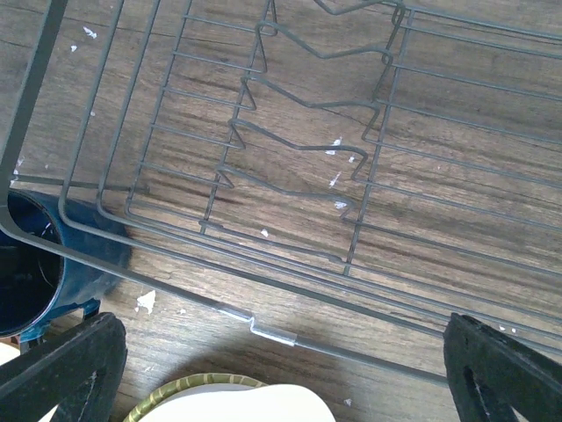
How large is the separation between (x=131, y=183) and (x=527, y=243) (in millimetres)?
315

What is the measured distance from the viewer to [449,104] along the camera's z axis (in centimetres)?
26.6

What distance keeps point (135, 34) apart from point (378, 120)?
0.717 feet

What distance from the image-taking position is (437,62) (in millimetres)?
268

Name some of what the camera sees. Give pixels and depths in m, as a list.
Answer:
- mug (26, 265): 0.233 m

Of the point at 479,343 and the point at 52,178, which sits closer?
the point at 479,343

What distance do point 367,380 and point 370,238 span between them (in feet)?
0.355

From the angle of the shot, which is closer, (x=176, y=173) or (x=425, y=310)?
(x=425, y=310)

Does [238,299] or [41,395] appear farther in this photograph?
[238,299]

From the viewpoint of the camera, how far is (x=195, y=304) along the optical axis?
27.5 centimetres

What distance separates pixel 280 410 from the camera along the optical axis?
21.6cm

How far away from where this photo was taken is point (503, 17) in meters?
0.265

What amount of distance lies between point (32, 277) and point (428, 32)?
346mm

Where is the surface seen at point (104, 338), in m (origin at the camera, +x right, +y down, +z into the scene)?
(-0.044, 0.032, 0.085)

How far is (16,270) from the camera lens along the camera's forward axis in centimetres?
22.5

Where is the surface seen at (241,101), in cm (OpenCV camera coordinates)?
(-3.1, -8.9, 27.9)

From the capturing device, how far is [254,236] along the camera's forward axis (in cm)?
27.4

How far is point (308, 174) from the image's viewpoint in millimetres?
272
